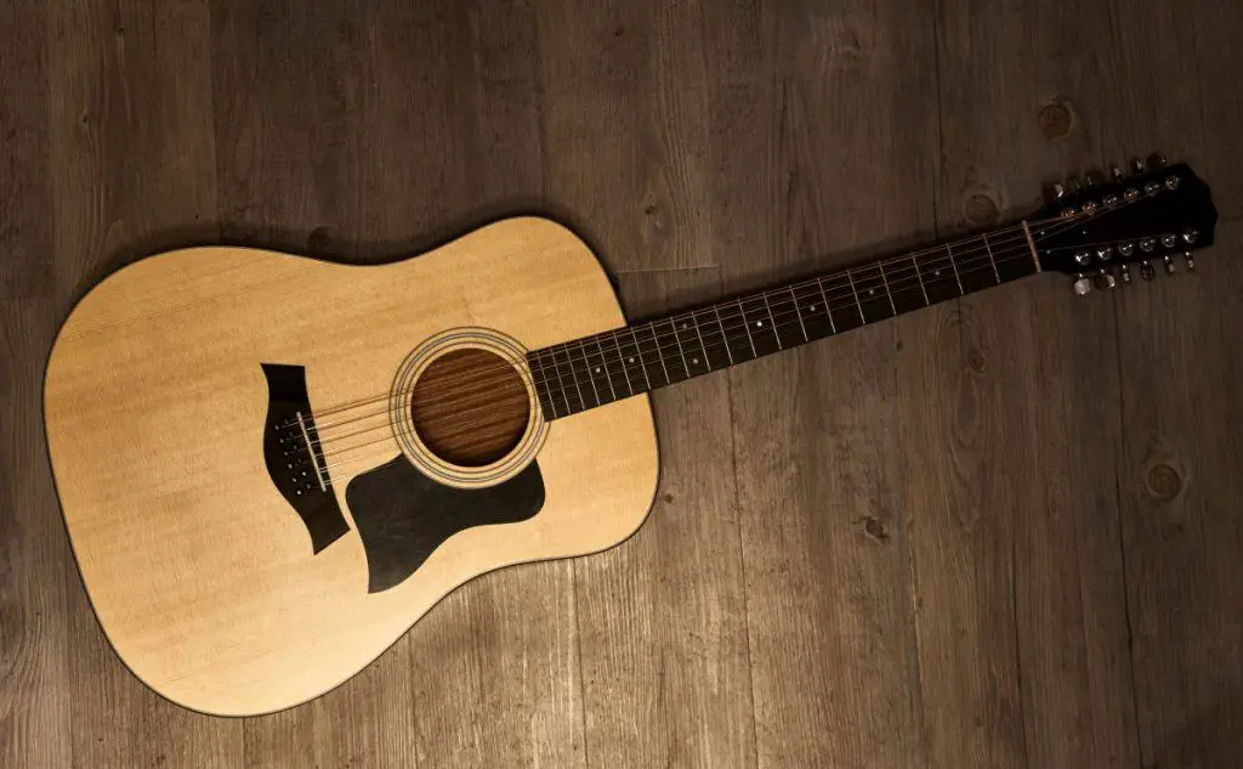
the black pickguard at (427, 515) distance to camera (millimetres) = 864
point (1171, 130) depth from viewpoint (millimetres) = 980
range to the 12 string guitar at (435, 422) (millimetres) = 871
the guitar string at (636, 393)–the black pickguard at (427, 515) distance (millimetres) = 210
